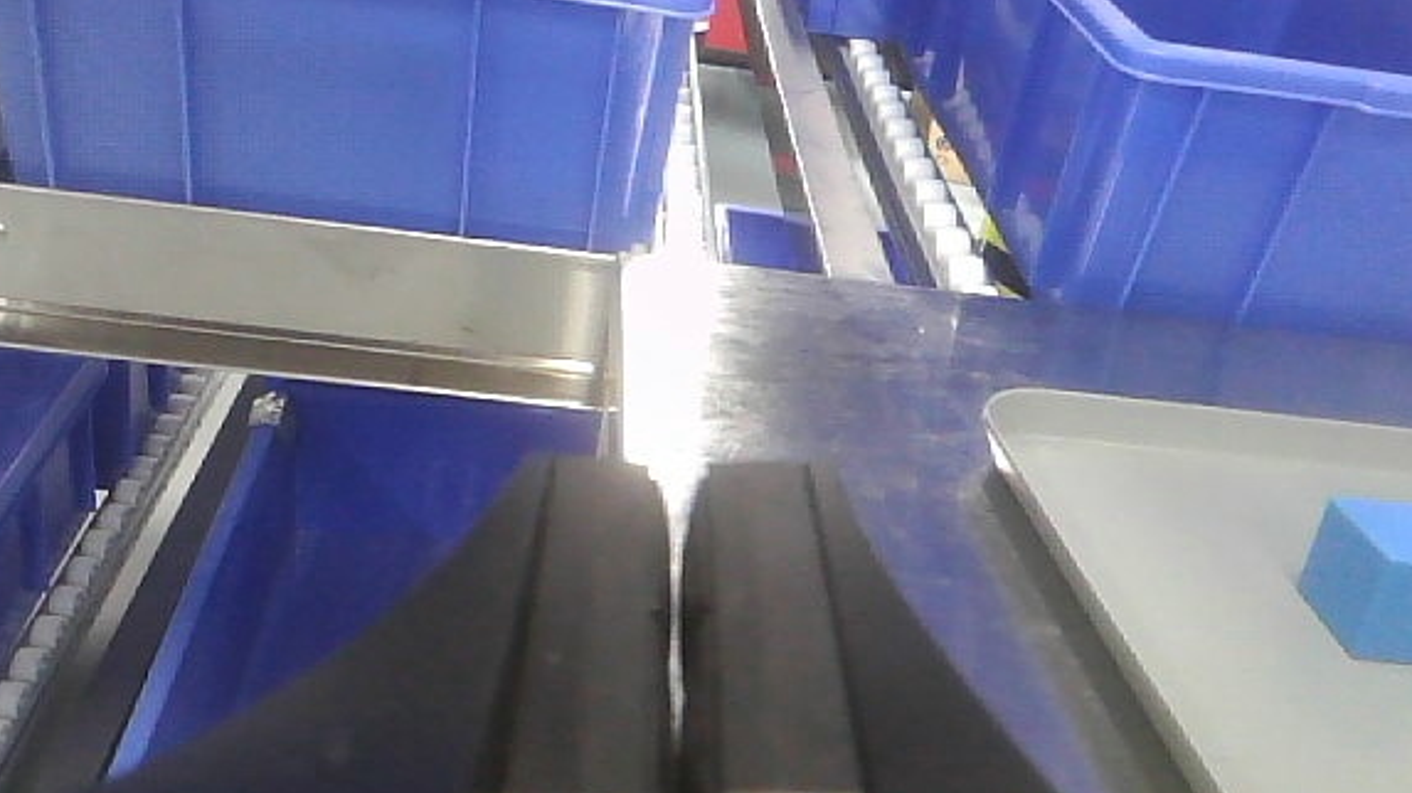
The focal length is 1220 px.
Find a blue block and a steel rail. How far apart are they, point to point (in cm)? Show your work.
Blue block: at (1381, 582), depth ≈ 35.2 cm
Steel rail: at (255, 289), depth ≈ 62.6 cm
Offset across the image ≈ 41.6 cm
Depth offset = 62.6 - 35.2 = 27.4 cm
Distance = √(offset across the image² + depth offset²) = √(41.6² + 27.4²) = 49.8 cm
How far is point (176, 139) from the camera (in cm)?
59.6
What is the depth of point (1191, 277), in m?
0.634
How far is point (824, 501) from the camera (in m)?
0.106
